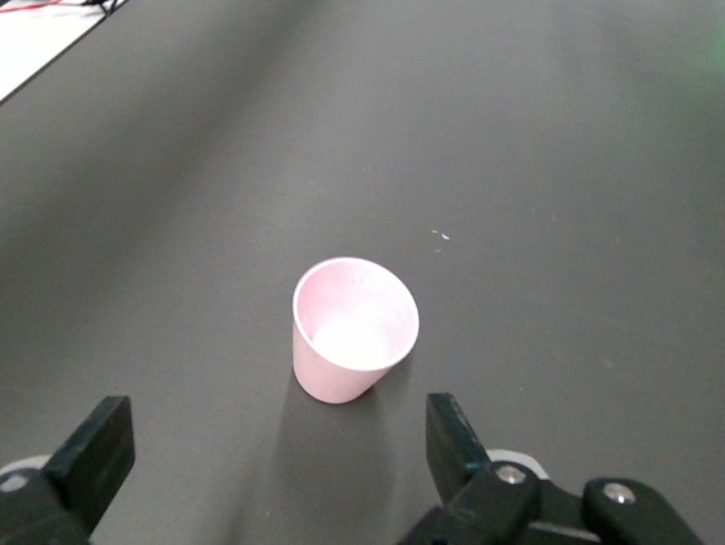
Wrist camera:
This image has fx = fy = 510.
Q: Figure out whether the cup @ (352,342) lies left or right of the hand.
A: Right
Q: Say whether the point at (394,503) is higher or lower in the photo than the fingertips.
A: Lower
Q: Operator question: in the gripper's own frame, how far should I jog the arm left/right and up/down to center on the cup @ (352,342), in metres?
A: 0.038 metres right and 0.030 metres down
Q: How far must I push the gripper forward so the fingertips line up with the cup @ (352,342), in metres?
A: 0.197 metres
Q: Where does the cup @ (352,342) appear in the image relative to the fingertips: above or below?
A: Above
